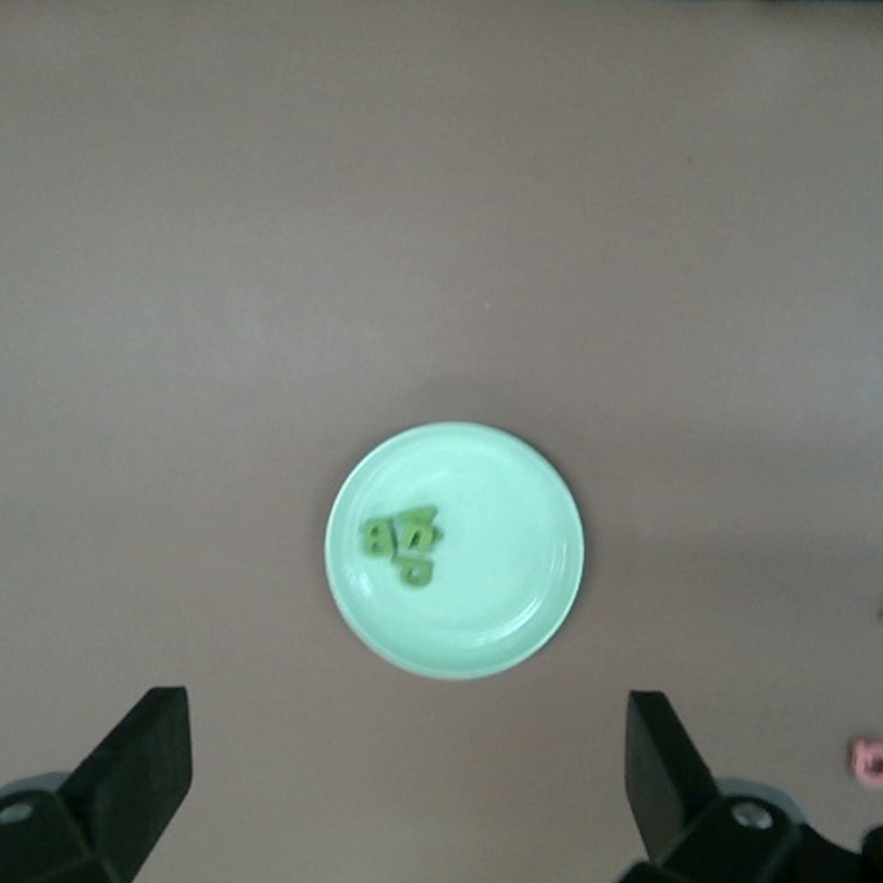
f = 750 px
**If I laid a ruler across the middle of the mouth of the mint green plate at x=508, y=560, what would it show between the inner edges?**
~18.9 centimetres

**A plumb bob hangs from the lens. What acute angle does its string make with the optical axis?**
~7°

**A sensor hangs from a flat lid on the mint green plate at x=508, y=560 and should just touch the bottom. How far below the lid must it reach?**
~2.1 centimetres

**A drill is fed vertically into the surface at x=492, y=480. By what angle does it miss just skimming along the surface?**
~86°

